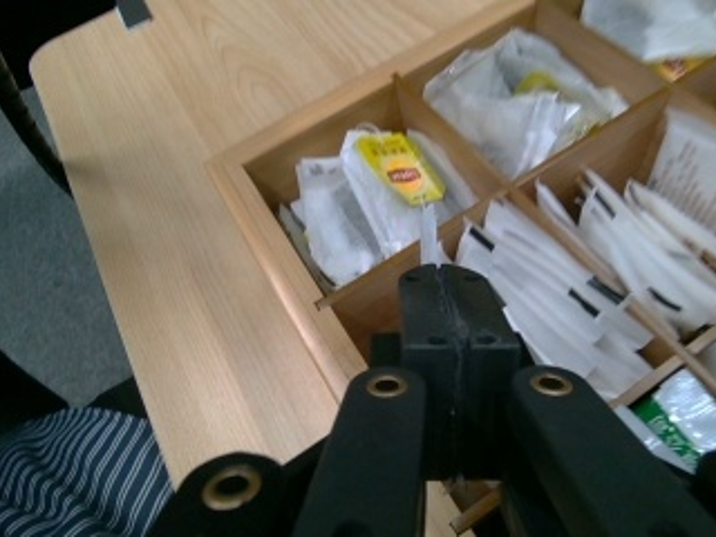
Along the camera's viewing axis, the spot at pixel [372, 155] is 17.6 cm out.
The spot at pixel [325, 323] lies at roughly 14.1 cm from the camera.
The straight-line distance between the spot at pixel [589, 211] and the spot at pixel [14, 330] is 125.1 cm.
